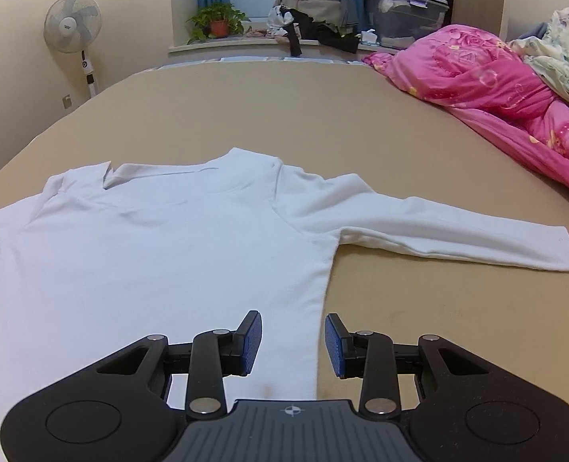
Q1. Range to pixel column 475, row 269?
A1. approx. 309 mm

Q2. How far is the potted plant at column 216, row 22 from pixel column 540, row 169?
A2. approx. 2189 mm

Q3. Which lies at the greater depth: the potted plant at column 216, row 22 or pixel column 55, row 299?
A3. the potted plant at column 216, row 22

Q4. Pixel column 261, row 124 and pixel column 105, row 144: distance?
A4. approx. 351 mm

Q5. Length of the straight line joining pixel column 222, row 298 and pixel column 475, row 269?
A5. approx. 294 mm

